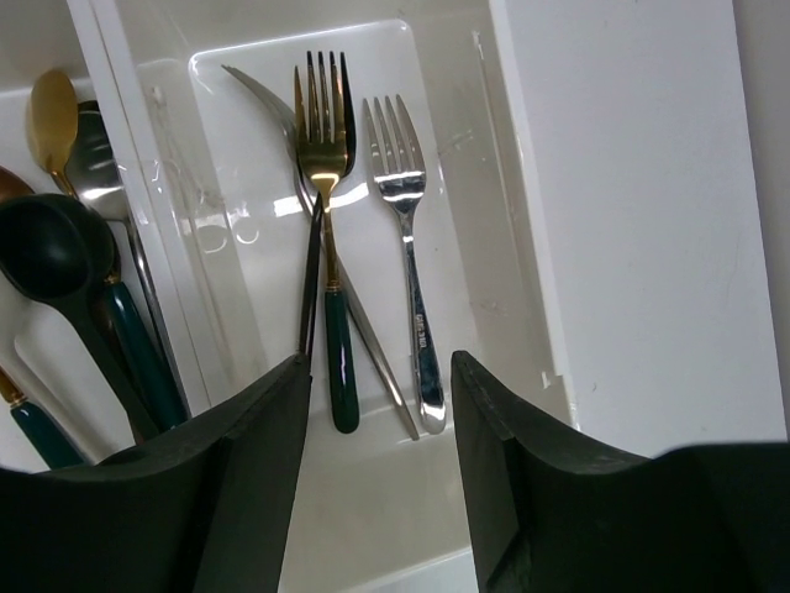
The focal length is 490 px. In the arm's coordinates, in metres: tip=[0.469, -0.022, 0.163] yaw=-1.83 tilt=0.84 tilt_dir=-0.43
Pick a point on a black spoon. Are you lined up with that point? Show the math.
Black spoon: at (56, 241)
Going straight down, the gripper lands at: (349, 326)
Error right in the image: about -0.129 m
Error up in the image: about 0.044 m
Image right, in the arm's axes = (cos(yaw), sin(yaw)) = (cos(-1.83), sin(-1.83)) = (-0.256, -0.967)
Image up, in the arm's axes = (-sin(yaw), cos(yaw)) = (0.967, -0.256)
Move = error right * image right + error up * image up = -0.129 * (-0.256, -0.967) + 0.044 * (0.967, -0.256) = (0.076, 0.113) m
Goal = tip + move = (0.469, -0.022) + (0.076, 0.113) = (0.545, 0.091) m
Length of the move = sqrt(0.076^2 + 0.113^2) = 0.136 m
Lined up (within 0.02 m)? 0.136 >= 0.02, so no
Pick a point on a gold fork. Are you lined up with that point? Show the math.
Gold fork: at (322, 151)
Going straight down, the gripper lands at: (349, 326)
Error right in the image: about -0.013 m
Error up in the image: about 0.090 m
Image right, in the arm's axes = (cos(yaw), sin(yaw)) = (cos(-1.83), sin(-1.83)) = (-0.256, -0.967)
Image up, in the arm's axes = (-sin(yaw), cos(yaw)) = (0.967, -0.256)
Move = error right * image right + error up * image up = -0.013 * (-0.256, -0.967) + 0.090 * (0.967, -0.256) = (0.090, -0.010) m
Goal = tip + move = (0.469, -0.022) + (0.090, -0.010) = (0.559, -0.032) m
Length of the move = sqrt(0.090^2 + (-0.010)^2) = 0.091 m
Lined up (within 0.02 m)? 0.091 >= 0.02, so no
